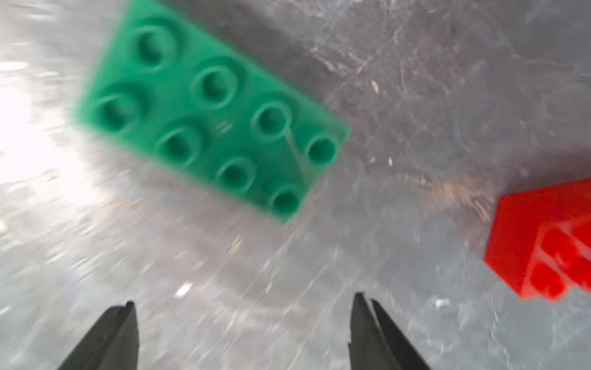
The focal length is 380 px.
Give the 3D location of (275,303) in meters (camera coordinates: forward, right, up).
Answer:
(0.158, -0.009, -0.042)

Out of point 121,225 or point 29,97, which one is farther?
point 121,225

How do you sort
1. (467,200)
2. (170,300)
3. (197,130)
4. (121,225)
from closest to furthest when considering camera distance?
(197,130), (121,225), (170,300), (467,200)

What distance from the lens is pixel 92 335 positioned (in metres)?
0.082

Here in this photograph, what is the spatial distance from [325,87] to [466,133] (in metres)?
0.059

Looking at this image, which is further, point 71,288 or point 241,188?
point 71,288

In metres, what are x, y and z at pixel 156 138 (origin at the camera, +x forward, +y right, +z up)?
(0.085, -0.033, 0.010)

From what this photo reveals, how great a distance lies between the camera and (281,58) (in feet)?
0.358

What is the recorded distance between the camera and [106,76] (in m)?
0.076

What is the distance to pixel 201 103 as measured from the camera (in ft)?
0.274

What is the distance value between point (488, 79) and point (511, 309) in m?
0.117

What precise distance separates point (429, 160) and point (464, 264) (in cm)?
5.7

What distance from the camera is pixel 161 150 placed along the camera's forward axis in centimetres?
8.5

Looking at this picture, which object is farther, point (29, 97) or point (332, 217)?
point (332, 217)

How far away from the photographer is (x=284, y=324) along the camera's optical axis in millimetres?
165

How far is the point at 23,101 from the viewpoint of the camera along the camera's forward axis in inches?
3.58

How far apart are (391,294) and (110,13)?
5.82 inches

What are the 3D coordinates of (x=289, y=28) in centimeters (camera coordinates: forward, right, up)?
(10.5, -0.2, 4.2)

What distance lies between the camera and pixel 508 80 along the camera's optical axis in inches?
5.52

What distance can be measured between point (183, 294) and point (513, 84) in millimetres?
135

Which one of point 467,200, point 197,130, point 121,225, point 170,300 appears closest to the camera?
point 197,130

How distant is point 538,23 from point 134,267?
0.506ft

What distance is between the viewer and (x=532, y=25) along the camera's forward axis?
132mm
